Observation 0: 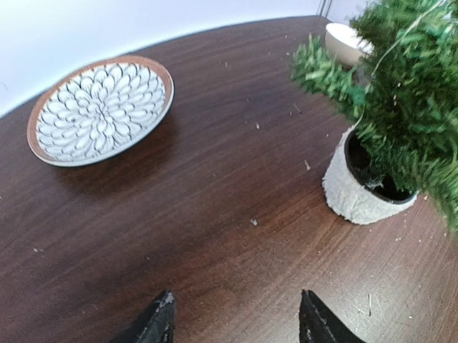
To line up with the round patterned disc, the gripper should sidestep left.
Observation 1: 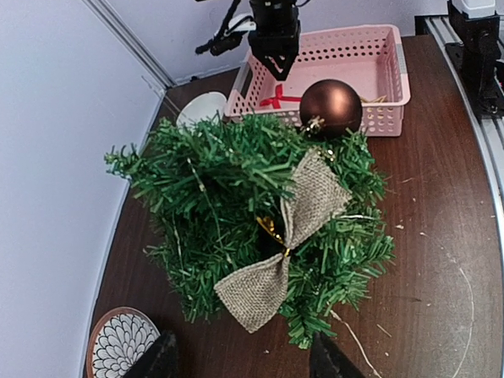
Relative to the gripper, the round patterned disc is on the left.
